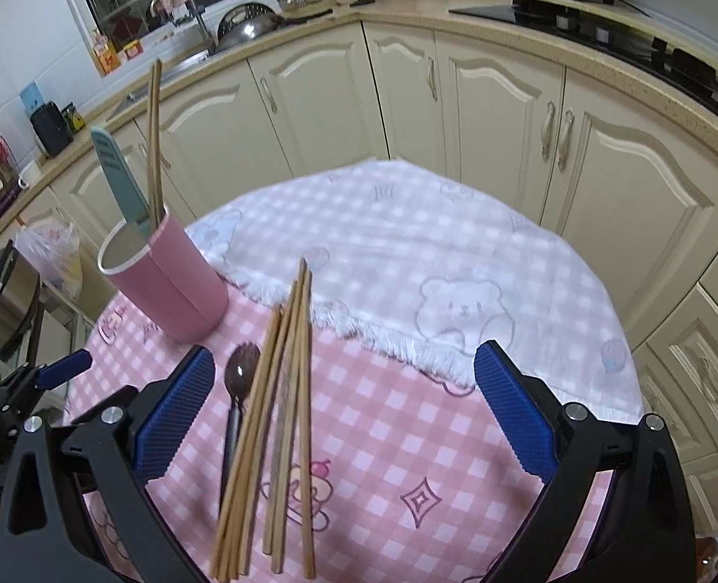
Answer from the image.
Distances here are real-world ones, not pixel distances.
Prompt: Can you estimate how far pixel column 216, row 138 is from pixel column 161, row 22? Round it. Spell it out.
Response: eighty-six centimetres

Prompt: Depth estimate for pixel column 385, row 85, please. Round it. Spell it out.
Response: one hundred two centimetres

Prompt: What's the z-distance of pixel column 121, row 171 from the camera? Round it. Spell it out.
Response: twenty centimetres

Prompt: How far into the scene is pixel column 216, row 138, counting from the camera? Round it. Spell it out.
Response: ninety-six centimetres

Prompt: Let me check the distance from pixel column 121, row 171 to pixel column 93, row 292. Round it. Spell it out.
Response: one hundred thirty-six centimetres

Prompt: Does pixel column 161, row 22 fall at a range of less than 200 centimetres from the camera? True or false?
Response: true

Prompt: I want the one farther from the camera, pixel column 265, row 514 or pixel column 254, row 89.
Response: pixel column 254, row 89

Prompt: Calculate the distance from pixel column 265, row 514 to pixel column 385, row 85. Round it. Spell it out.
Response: one hundred twenty-five centimetres

